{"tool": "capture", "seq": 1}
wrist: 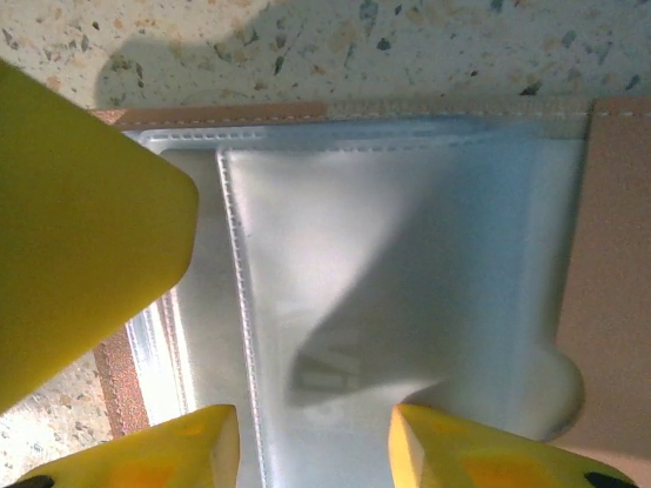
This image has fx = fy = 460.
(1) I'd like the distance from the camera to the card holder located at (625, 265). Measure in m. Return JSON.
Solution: {"estimate_m": 0.083}
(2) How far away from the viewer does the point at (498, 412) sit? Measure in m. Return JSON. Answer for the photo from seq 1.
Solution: {"estimate_m": 0.089}
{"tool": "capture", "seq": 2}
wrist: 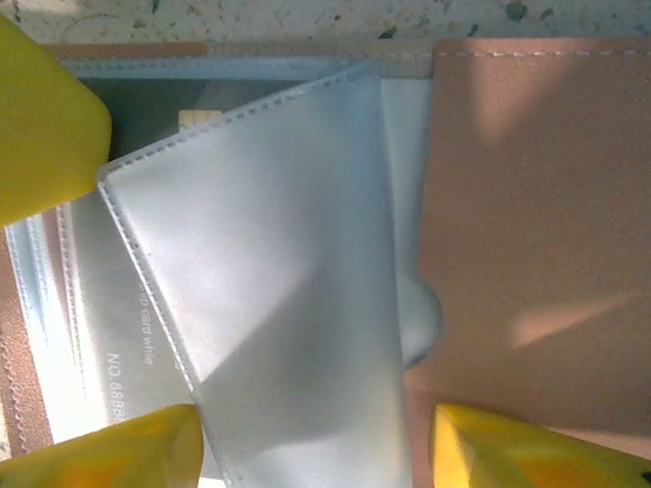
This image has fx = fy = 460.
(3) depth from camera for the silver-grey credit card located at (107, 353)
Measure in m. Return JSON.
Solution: {"estimate_m": 0.110}
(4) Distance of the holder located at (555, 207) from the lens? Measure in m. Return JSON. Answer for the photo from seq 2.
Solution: {"estimate_m": 0.088}
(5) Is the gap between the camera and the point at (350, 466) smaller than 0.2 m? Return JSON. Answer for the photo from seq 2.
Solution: {"estimate": true}
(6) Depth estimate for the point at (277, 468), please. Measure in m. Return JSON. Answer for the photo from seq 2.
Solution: {"estimate_m": 0.100}
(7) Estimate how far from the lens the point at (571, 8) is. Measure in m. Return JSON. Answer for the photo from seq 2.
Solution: {"estimate_m": 0.084}
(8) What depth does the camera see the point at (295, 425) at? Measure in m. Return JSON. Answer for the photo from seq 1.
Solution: {"estimate_m": 0.099}
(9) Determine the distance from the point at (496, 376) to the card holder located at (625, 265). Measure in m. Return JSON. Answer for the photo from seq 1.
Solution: {"estimate_m": 0.030}
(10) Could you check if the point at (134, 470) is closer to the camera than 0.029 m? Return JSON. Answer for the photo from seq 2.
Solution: {"estimate": false}
